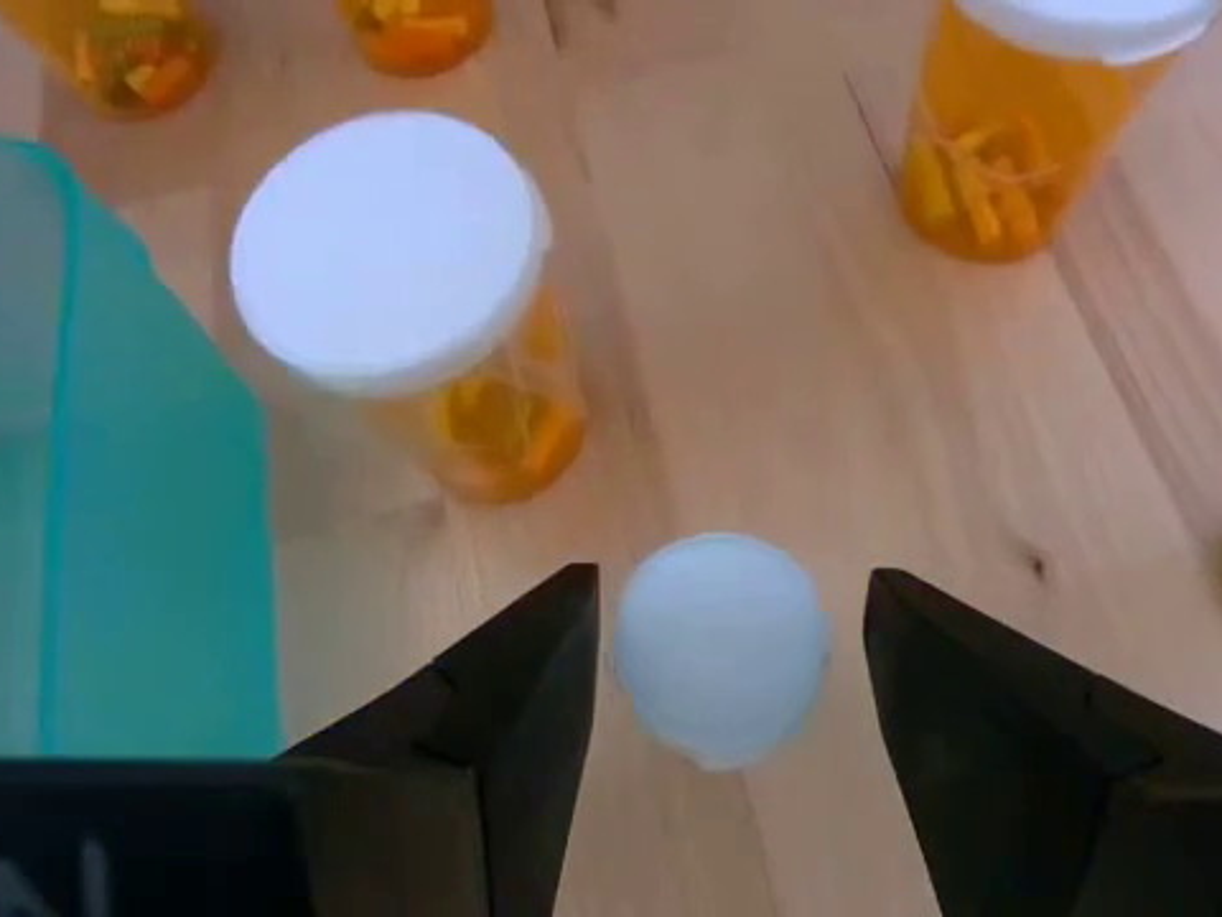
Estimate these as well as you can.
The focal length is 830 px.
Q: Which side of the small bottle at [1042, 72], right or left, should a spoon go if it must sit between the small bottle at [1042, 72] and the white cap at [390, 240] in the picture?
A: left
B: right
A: A
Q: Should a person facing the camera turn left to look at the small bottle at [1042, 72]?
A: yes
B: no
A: A
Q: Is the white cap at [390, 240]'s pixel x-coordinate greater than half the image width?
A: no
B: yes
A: A
